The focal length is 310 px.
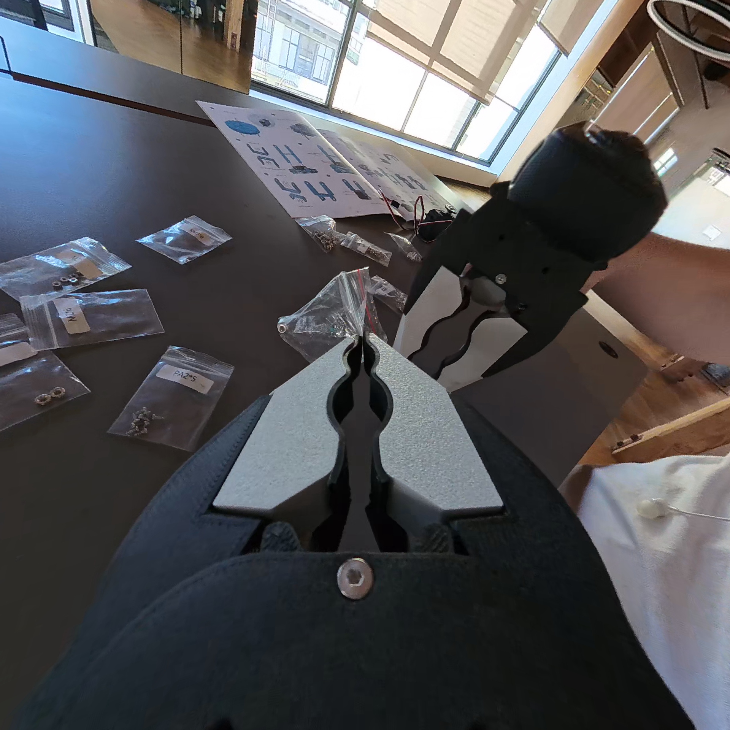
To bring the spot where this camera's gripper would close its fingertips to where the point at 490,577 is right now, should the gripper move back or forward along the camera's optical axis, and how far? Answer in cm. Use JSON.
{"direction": "back", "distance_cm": 10.3}

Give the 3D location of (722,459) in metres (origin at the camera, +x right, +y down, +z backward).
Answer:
(0.296, 0.078, -0.253)

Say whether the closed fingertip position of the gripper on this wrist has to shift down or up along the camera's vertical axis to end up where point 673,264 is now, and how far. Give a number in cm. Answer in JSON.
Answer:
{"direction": "up", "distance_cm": 6.3}

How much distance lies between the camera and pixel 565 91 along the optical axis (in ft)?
14.821

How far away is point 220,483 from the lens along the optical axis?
0.070m

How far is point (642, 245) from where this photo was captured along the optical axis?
0.233 metres

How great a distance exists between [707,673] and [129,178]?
0.517m

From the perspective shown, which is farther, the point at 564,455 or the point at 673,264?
the point at 564,455

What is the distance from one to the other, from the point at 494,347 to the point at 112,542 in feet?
0.721

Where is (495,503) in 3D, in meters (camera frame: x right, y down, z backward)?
(0.028, 0.029, -0.065)

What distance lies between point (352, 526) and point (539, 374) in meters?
0.293

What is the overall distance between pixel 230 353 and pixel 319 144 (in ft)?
1.488

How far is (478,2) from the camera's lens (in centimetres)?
341.9

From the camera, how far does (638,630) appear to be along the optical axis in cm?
18.0

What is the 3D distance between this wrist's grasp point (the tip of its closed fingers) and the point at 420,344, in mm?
73

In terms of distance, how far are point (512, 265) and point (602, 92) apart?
7442 millimetres

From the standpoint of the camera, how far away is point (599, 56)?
420.7cm

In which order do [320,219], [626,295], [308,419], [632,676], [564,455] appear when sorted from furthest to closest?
[320,219] → [564,455] → [626,295] → [308,419] → [632,676]

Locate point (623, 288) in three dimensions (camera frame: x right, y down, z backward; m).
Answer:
(0.219, -0.065, -0.259)

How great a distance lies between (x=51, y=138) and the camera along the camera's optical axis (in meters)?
0.272

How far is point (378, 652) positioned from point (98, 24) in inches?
125.39

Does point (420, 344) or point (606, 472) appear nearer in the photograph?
point (420, 344)

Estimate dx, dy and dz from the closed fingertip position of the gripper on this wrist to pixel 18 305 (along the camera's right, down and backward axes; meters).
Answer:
(-0.196, -0.020, -0.021)

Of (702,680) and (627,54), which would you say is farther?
(627,54)

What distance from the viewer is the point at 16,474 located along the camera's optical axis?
13.1cm

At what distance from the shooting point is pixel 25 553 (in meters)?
0.119

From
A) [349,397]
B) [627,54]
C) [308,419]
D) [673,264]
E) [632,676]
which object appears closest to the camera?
[632,676]
